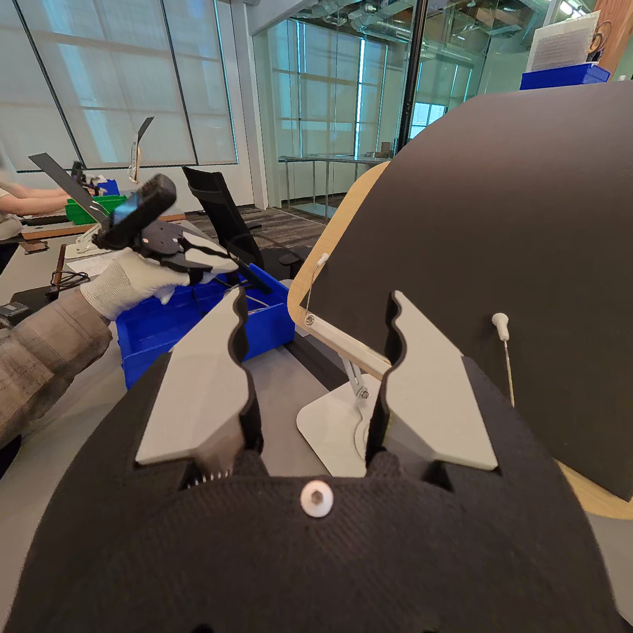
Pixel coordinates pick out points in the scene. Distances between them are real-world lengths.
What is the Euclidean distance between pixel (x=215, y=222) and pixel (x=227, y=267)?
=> 3.6 ft
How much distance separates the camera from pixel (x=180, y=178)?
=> 14.0 ft
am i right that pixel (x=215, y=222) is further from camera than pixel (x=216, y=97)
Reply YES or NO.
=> NO
